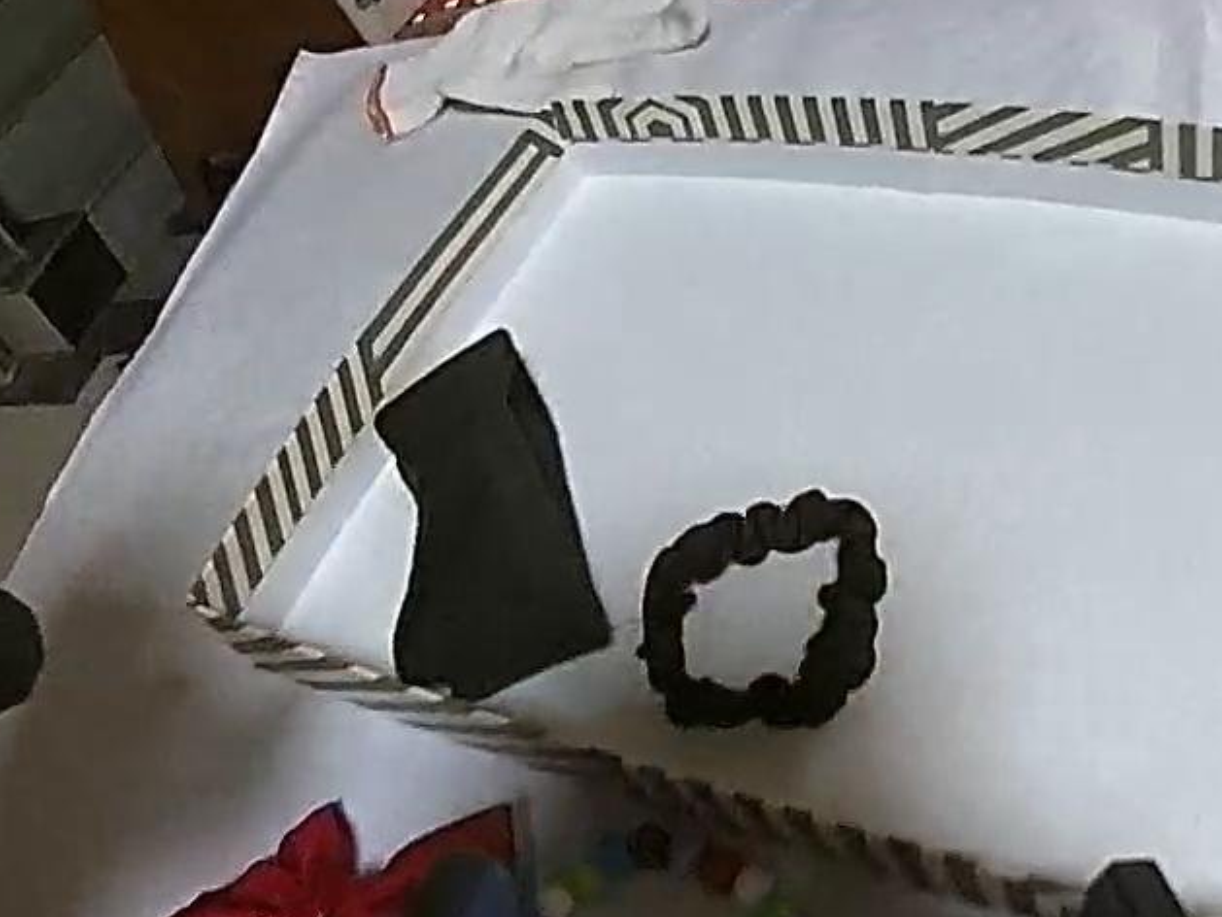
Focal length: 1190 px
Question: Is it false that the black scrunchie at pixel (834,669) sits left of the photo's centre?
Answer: Yes

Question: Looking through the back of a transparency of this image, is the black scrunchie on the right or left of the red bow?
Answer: Left

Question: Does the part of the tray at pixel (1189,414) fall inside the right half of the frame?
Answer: Yes

